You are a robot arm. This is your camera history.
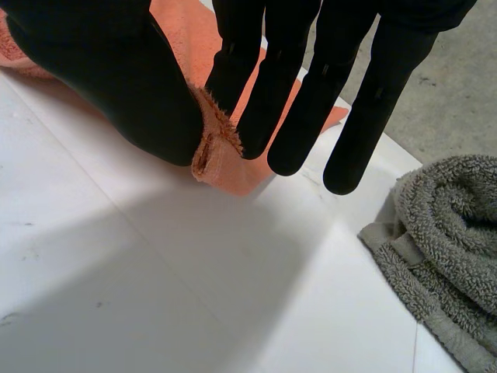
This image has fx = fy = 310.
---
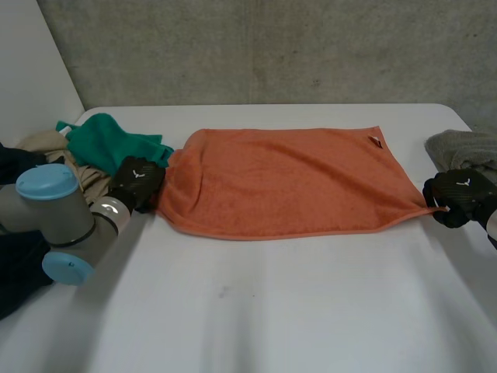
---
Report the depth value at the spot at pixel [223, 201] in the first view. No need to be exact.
18 centimetres
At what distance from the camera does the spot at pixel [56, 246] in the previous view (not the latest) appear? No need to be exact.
11 centimetres
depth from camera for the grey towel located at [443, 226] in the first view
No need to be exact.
19 centimetres
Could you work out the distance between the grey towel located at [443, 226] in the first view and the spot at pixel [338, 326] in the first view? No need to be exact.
9 centimetres
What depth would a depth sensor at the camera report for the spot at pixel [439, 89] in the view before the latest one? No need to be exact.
52 centimetres
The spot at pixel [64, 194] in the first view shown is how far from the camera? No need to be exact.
13 centimetres
